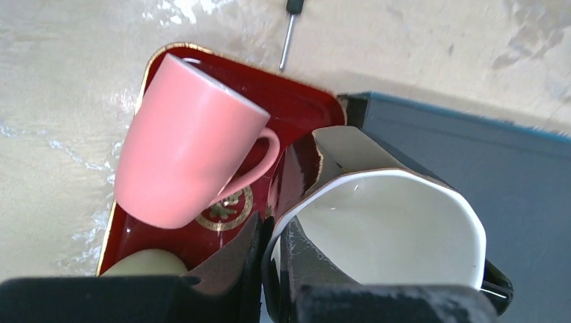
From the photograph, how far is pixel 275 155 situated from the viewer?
27.8cm

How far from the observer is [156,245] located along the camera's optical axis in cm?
28.2

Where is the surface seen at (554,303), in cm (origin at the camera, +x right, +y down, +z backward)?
(28.9, 15.2, -33.6)

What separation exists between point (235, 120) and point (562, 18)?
0.37 meters

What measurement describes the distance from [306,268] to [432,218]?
0.08 m

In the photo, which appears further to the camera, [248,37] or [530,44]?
[530,44]

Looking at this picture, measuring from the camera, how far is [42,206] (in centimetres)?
26.1

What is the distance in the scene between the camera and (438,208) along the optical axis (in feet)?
0.43

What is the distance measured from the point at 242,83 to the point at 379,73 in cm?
12.9

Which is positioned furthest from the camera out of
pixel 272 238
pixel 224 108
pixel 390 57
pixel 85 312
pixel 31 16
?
pixel 390 57

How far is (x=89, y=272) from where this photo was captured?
0.904 ft

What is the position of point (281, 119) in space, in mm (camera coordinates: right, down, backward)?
(-4, -37, -282)

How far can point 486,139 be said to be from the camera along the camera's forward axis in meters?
0.28

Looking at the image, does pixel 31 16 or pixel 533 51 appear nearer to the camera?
pixel 31 16

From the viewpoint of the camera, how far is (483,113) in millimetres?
330

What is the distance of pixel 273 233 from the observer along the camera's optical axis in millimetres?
109

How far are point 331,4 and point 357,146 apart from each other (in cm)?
19.7

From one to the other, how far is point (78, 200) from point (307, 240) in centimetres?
24.0

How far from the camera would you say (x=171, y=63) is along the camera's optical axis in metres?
0.19

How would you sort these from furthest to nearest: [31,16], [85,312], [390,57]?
[390,57] → [31,16] → [85,312]

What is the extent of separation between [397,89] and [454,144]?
74mm

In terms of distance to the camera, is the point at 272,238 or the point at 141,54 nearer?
the point at 272,238

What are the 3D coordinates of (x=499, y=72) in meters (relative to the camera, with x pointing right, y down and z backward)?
(0.222, -0.092, -0.326)
